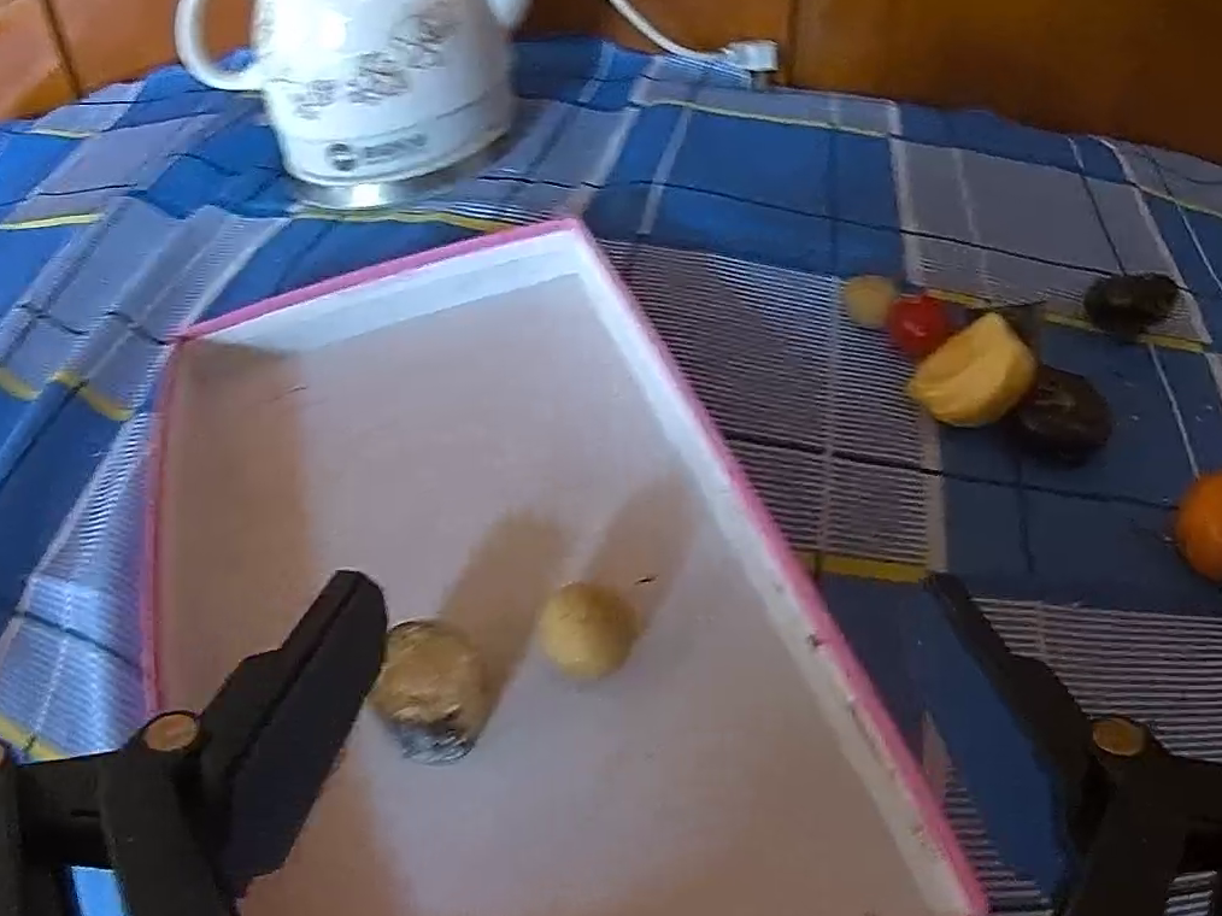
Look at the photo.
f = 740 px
How much is the width of the small yellow round fruit @ (585, 624)? Use a full sentence.
In reality, the small yellow round fruit @ (585, 624) is 2.7 cm wide.
The small yellow round fruit @ (585, 624) and the white flowered kettle @ (383, 15): which is further from the camera? Use a full sentence.
Of the small yellow round fruit @ (585, 624) and the white flowered kettle @ (383, 15), the more remote from the camera is the white flowered kettle.
